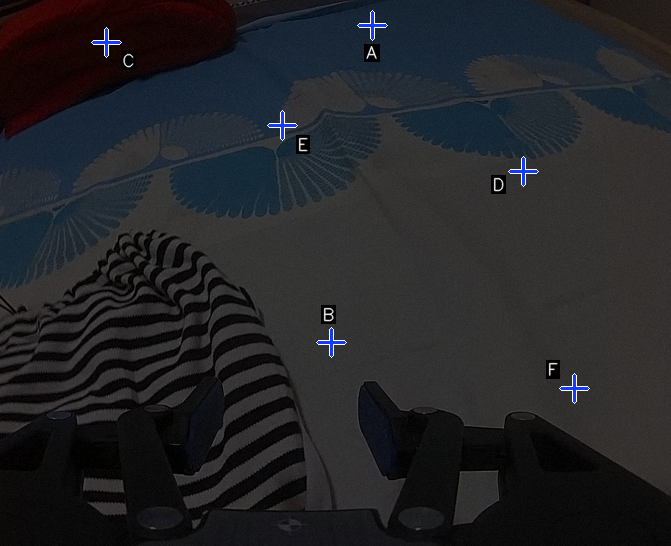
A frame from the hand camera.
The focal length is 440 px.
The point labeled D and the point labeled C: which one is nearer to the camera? The point labeled D is nearer.
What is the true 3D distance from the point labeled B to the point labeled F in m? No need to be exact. That's roughly 0.17 m.
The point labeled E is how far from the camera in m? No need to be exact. 0.56 m, roughly.
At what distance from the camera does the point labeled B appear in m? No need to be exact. It's about 0.31 m away.
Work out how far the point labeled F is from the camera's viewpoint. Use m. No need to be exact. The camera is 0.26 m from the point labeled F.
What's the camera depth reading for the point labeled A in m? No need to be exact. That's 0.85 m.
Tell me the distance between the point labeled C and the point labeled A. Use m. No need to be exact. roughly 0.56 m
